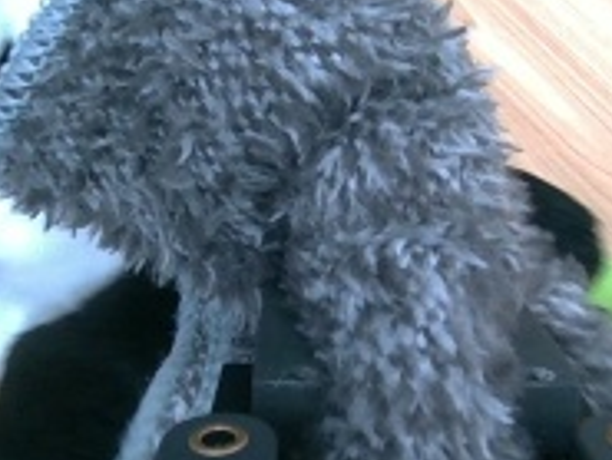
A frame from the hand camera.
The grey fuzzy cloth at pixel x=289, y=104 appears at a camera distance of 9 cm.
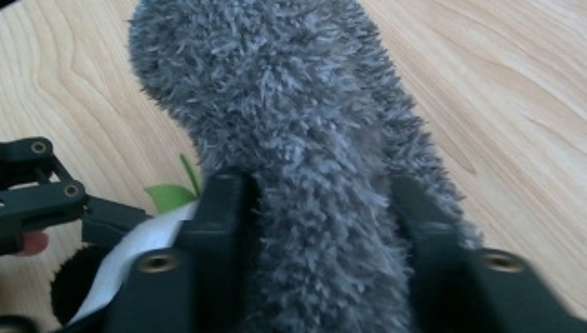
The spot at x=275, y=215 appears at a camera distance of 8 cm.
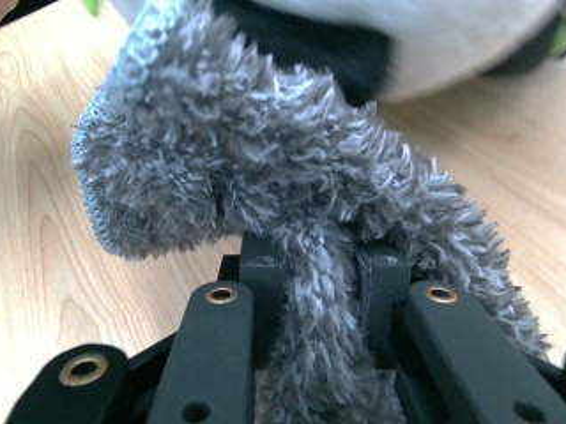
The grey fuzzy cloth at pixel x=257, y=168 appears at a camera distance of 8 cm.
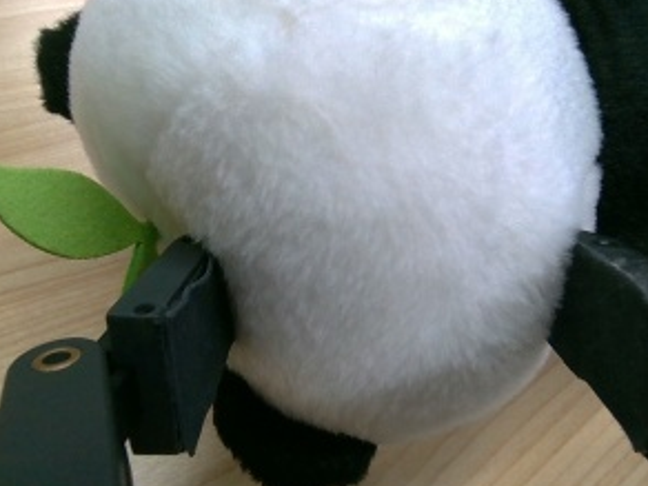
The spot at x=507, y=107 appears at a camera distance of 8 cm.
